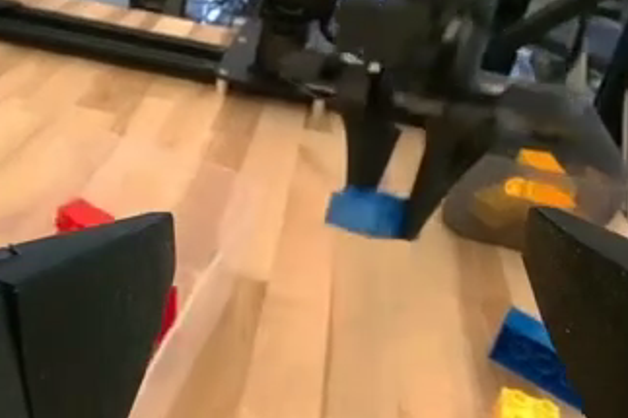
### What's the along-axis gap between the gripper tips and the yellow brick at (525,415) (cm)? No need to be exact. Answer in JSON.
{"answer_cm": 17}

### How far is the red block at (84,210) in front of your fingers, counting only the direction they point (cm)? No need to be exact. Answer in JSON.
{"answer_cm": 27}

### Relative to the claw's center line in the wrist camera, how far up or down is the yellow brick at (525,415) (cm)? No need to be exact. Answer in JSON. Use signs: + is down.
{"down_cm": 21}

### How far left or right should I steer the arm to line up with the red block at (84,210) (cm)? No need to be exact. Answer in JSON. Positive means right.
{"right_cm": -15}

### Can you see if the yellow brick at (525,415) is left of the fingertips? Answer in JSON.
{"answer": false}

